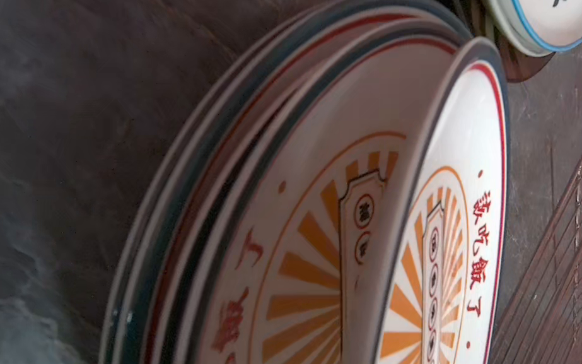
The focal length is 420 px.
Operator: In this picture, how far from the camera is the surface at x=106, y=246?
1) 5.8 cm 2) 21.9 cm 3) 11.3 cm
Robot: 3
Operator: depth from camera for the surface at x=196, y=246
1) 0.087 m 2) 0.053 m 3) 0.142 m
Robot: 1
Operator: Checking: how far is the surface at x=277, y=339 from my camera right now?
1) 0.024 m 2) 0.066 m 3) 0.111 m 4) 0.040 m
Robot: 3
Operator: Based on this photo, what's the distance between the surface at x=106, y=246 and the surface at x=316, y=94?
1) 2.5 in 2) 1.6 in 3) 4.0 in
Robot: 1
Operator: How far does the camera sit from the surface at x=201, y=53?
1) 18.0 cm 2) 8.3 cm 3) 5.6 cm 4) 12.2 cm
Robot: 4
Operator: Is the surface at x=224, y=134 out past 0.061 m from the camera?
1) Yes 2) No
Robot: 1
